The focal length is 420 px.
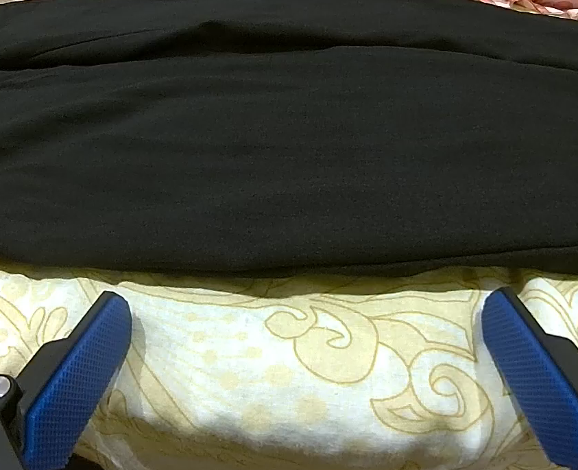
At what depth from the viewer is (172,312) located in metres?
0.121

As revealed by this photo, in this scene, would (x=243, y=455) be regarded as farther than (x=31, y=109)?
No

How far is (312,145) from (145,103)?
9.7cm

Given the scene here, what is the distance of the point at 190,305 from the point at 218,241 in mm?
22

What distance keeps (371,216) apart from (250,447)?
3.10 inches

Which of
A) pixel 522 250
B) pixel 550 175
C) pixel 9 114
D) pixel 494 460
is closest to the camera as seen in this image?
pixel 494 460

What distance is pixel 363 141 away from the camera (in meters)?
0.175

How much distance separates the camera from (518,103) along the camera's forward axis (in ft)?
0.630

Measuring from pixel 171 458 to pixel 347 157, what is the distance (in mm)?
127

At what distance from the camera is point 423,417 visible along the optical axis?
0.315ft

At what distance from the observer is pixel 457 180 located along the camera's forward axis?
147mm

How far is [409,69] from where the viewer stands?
0.221 meters

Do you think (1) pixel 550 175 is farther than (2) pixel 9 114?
No

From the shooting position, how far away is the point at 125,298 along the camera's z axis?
0.124 m

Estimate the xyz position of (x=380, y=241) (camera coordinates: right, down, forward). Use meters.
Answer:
(0.027, 0.002, 0.124)

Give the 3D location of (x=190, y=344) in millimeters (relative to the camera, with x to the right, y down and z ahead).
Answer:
(-27, 31, 113)

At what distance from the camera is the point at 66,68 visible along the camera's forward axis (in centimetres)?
25.9

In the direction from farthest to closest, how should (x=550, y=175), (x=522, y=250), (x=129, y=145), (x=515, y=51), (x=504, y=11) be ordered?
(x=504, y=11) > (x=515, y=51) > (x=129, y=145) > (x=550, y=175) > (x=522, y=250)

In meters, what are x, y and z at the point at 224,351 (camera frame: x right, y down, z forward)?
(-0.017, 0.032, 0.111)

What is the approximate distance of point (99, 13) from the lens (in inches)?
12.48

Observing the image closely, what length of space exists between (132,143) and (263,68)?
95 millimetres

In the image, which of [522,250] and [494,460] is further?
[522,250]

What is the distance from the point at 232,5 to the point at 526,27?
0.799ft
